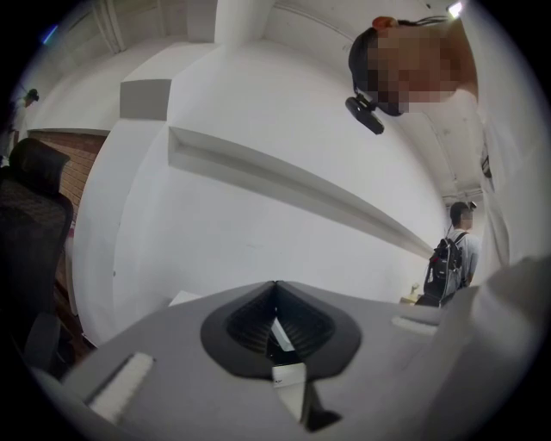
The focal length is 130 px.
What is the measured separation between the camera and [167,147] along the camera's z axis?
0.506m

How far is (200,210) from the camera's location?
0.612 m

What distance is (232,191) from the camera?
2.190ft

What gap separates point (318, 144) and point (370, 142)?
541mm

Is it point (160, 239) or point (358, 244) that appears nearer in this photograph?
point (160, 239)

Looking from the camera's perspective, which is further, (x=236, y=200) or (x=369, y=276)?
(x=369, y=276)

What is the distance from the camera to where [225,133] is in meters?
0.513

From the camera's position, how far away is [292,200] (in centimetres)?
76.0

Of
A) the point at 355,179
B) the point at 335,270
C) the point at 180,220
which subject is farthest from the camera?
the point at 335,270

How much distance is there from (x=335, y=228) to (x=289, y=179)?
44.7 cm

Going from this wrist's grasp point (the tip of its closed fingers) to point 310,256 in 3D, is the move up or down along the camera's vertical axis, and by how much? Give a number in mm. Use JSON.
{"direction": "down", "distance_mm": 172}

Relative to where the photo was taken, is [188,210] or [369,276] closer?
[188,210]

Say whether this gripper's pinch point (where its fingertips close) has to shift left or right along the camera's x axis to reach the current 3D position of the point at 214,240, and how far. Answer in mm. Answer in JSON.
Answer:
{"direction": "left", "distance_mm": 324}

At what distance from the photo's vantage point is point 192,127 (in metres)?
0.470

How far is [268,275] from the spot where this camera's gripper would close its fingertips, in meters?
0.634

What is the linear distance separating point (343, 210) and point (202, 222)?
90.2cm

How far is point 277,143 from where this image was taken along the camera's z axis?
1.888 feet

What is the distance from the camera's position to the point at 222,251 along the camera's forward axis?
63.1 centimetres

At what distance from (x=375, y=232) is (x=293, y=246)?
79.8cm

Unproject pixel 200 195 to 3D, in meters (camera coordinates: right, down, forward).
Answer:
(-0.400, -0.124, 0.617)

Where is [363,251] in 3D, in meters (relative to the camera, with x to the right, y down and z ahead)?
(0.694, 0.258, 0.908)

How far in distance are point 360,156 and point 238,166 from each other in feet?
2.560

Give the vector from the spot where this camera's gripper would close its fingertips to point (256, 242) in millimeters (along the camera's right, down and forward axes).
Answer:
(-113, 69, 574)

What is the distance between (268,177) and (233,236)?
38.0 cm

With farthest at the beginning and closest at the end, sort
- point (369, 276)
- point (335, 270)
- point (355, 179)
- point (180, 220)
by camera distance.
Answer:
point (369, 276), point (335, 270), point (355, 179), point (180, 220)

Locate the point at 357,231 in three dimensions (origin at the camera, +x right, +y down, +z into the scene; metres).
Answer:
(0.621, 0.089, 0.899)

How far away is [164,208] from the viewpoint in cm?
55.5
